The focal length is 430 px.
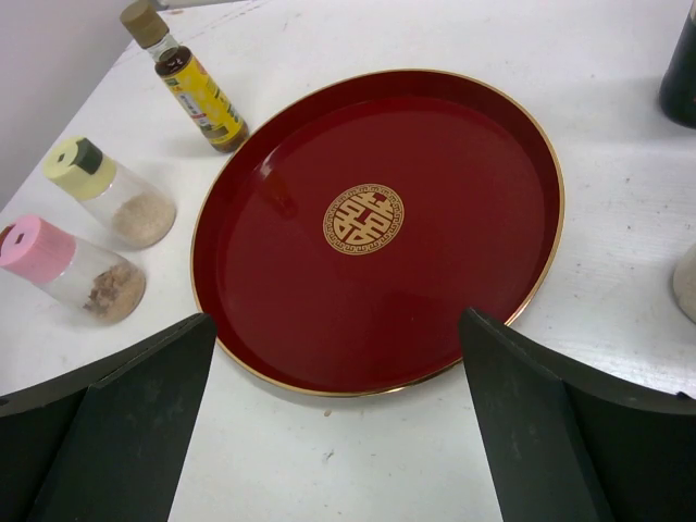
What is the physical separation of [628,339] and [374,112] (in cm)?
28.9

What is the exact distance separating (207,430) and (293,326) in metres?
0.099

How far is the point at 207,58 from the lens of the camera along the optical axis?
1.860ft

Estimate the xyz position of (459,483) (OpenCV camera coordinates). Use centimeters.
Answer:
(6.5, 12.9, 25.1)

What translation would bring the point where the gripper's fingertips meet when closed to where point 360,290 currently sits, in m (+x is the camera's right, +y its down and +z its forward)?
(0.013, 0.001, 0.178)

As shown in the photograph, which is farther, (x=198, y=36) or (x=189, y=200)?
(x=198, y=36)

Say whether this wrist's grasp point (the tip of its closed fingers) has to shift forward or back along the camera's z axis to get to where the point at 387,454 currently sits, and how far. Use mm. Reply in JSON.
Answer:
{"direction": "forward", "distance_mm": 121}

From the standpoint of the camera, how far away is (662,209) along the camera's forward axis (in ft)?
0.947

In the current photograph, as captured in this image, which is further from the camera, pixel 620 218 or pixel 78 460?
pixel 620 218

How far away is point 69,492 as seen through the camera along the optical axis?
0.073m

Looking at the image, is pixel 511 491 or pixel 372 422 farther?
pixel 372 422

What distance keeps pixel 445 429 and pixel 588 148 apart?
238 mm

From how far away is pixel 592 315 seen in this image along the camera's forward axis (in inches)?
10.67

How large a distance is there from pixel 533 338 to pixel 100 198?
36.9 cm

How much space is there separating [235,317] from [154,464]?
251mm

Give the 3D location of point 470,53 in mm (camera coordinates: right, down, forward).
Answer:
(118, -207, 417)

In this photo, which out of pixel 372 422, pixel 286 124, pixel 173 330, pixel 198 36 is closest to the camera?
pixel 173 330

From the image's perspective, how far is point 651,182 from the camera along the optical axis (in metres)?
0.300

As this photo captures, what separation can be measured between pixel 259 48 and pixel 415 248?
37.4 centimetres

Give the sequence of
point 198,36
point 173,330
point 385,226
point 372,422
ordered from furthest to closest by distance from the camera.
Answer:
point 198,36 → point 385,226 → point 372,422 → point 173,330

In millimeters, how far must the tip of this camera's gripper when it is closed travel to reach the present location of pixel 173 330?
53

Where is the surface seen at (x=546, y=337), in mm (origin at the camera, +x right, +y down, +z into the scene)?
(126, 47, 273)

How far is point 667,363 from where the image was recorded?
0.246m

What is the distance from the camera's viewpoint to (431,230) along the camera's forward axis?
0.333 metres

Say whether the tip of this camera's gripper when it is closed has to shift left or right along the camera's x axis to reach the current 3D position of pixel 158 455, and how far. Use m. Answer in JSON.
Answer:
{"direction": "left", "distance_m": 0.043}

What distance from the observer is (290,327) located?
33.1 centimetres

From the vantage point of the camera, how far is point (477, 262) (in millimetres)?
308
